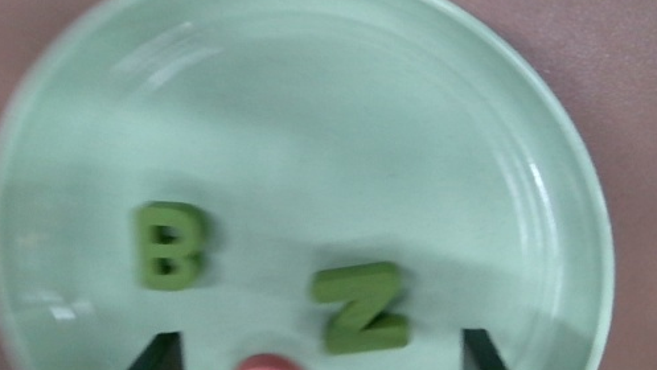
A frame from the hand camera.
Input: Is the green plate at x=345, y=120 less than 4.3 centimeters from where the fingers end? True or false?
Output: false
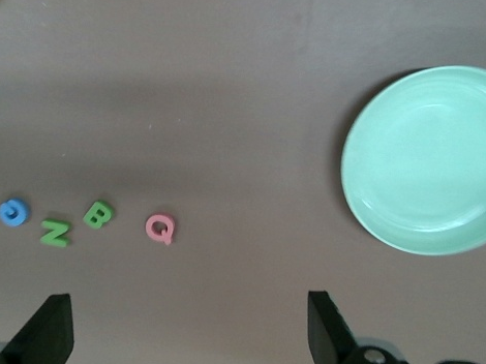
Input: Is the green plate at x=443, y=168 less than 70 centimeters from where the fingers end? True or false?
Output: true
